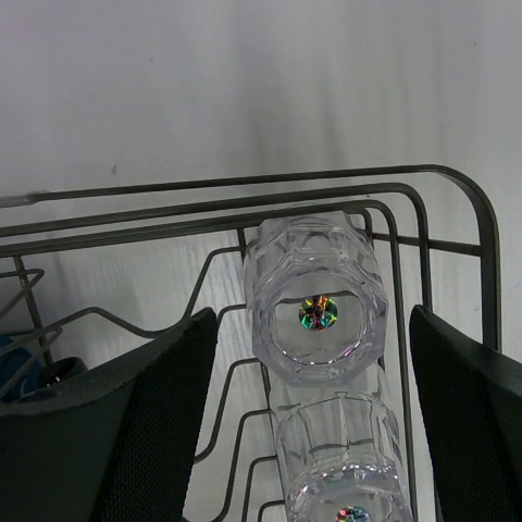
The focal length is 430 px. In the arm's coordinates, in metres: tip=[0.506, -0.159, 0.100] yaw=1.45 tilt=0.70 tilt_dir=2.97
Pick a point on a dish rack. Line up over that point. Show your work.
Dish rack: pixel (357, 200)
Going straight down, the gripper lands at: (308, 315)
Offset right in the picture ≈ 0.028 m
Offset up in the picture ≈ 0.037 m
Picture right, in the arm's axes = (cos(yaw), sin(yaw)) = (cos(1.45), sin(1.45)) = (0.121, 0.993)
Picture up, in the arm's axes = (-sin(yaw), cos(yaw)) = (-0.993, 0.121)
Move = offset right × picture right + offset up × picture up = 0.028 × (0.121, 0.993) + 0.037 × (-0.993, 0.121) = (-0.033, 0.032) m
Goal = tip + move = (0.506, -0.159) + (-0.033, 0.032) = (0.473, -0.127) m
Distance to move = √((-0.033)² + 0.032²) = 0.046 m
Lined up before moving (within 0.02 m)? 0.046 ≥ 0.02, so no
